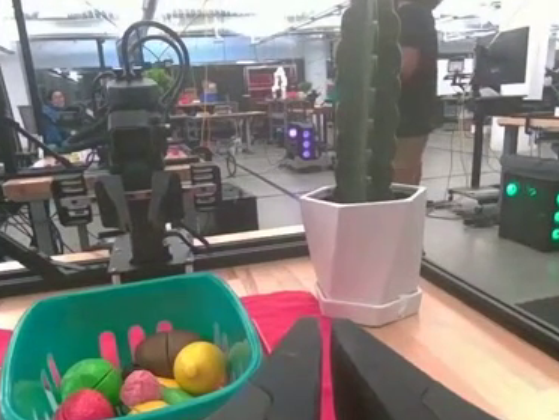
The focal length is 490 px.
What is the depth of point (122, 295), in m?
0.458
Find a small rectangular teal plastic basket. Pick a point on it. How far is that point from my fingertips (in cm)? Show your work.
Where the fingertips would meet: at (331, 347), depth: about 10.9 cm
Small rectangular teal plastic basket: at (68, 324), depth: about 43.4 cm
Forward = object depth - fingertip depth = 43.4 - 10.9 = 32.5 cm
Right of the fingertips: about -20.3 cm
Down from the fingertips: about 3.5 cm
Distance = sqrt(forward^2 + right^2 + down^2) = sqrt(32.5^2 + (-20.3)^2 + 3.5^2) = 38.5 cm
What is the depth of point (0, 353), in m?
0.520
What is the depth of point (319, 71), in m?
4.936
